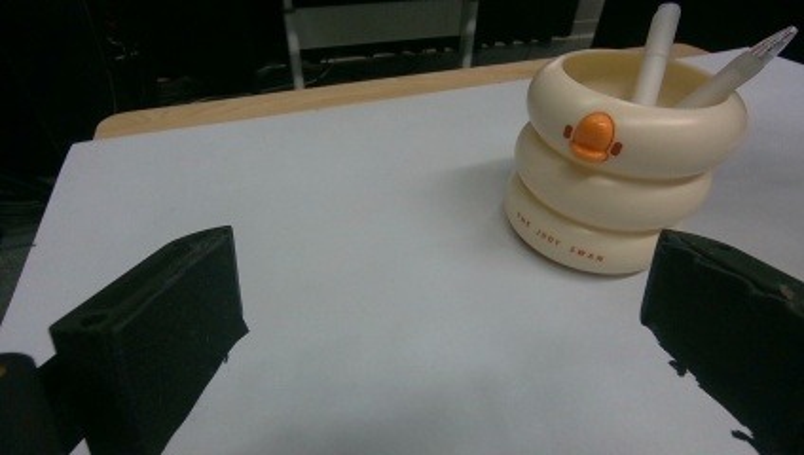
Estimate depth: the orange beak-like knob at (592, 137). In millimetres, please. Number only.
181
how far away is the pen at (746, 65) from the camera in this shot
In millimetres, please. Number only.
180
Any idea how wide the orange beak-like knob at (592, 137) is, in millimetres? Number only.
16
